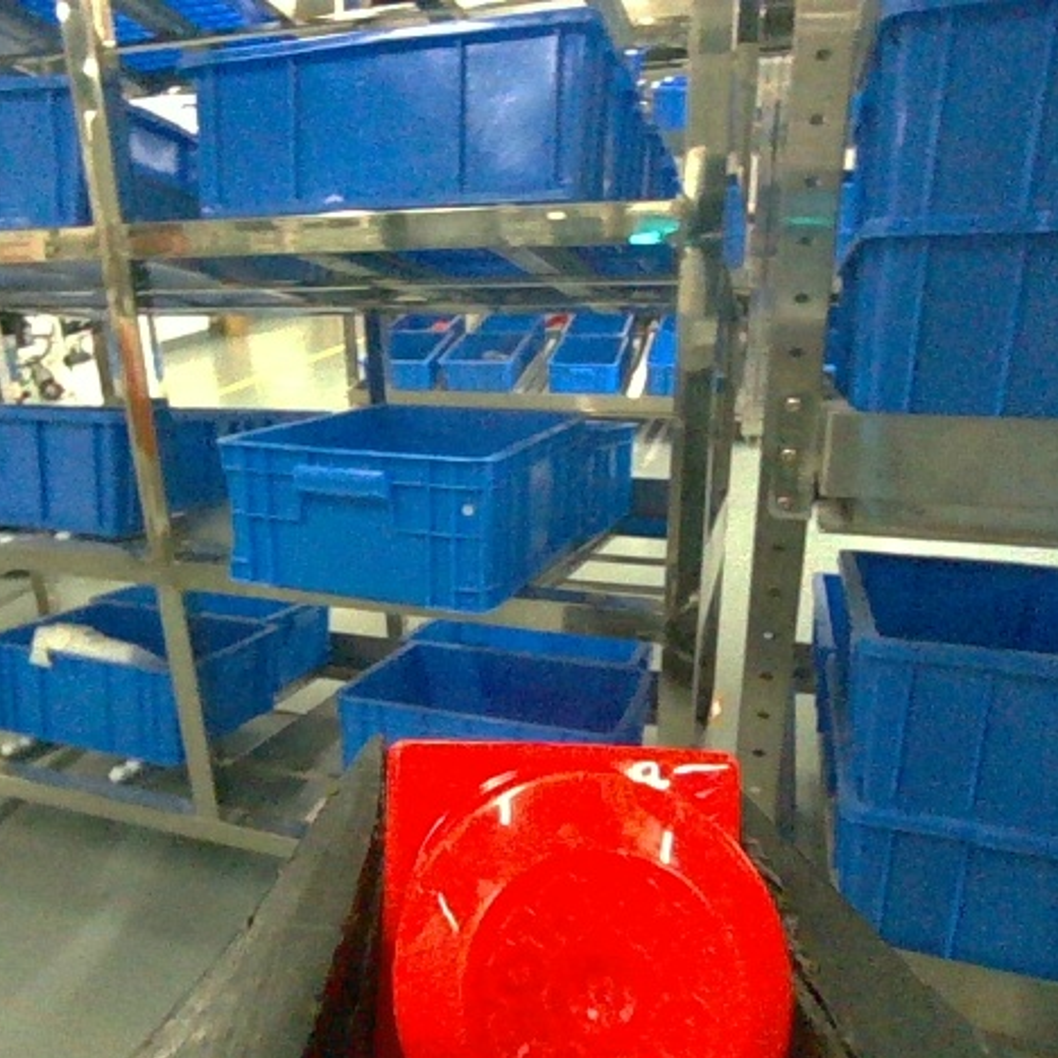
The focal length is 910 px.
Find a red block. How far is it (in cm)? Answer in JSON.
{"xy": [582, 921], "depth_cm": 6.5}
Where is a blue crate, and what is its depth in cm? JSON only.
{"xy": [446, 496], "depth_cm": 91.6}
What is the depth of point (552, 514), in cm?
112.6
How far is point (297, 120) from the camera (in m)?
0.997
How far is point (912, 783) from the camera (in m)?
0.886
